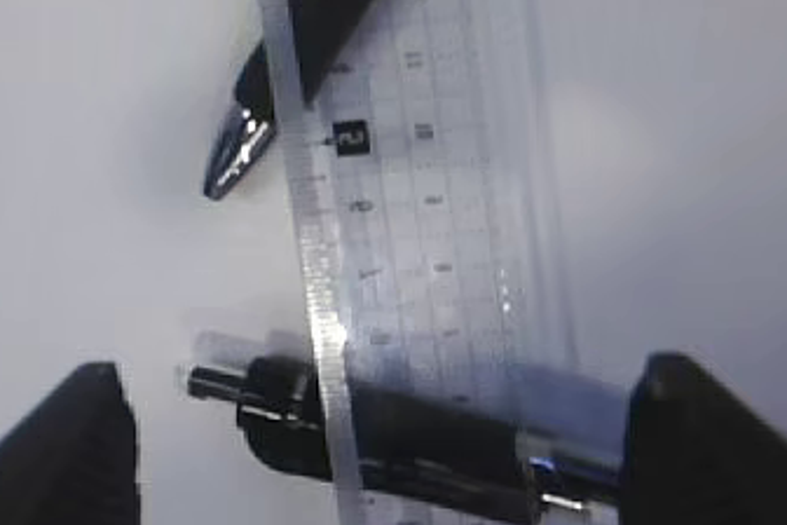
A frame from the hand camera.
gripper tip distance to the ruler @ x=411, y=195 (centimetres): 5.3
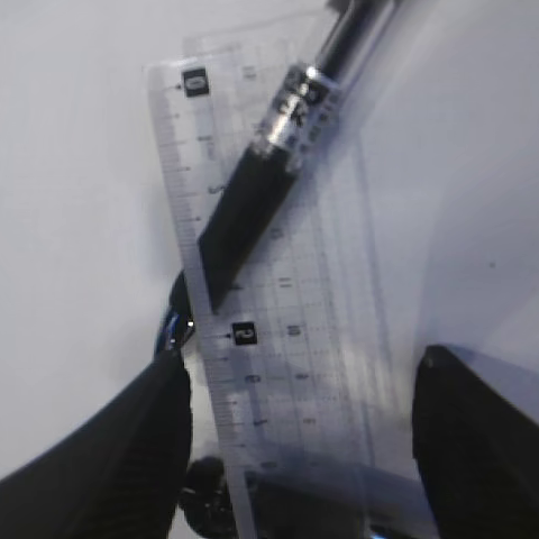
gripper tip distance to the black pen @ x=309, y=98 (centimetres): 5.6
